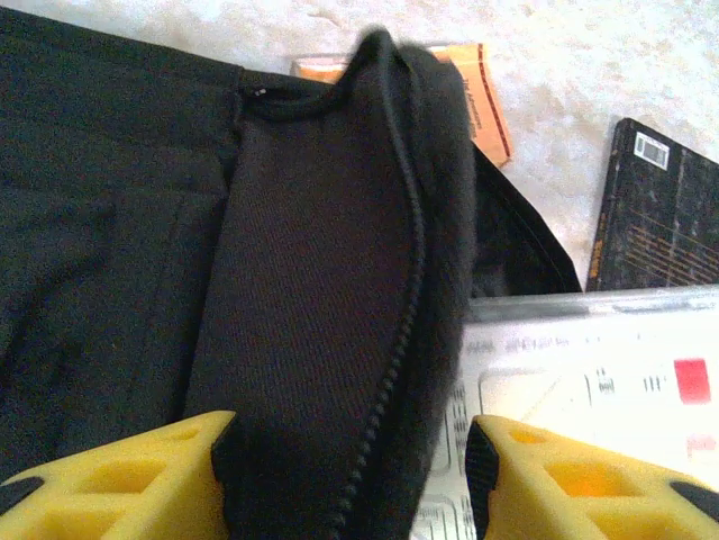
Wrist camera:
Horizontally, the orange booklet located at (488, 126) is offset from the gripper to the right.
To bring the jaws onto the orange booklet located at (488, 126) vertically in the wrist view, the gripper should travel 0.8 inches up.
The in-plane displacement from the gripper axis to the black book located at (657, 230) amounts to 11.2 inches right and 2.8 inches down.
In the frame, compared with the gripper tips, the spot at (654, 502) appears lower.
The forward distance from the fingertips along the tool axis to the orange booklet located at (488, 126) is 12.9 inches.
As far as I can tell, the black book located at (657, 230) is 16.2 inches from the camera.
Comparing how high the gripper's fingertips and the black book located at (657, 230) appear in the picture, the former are lower.
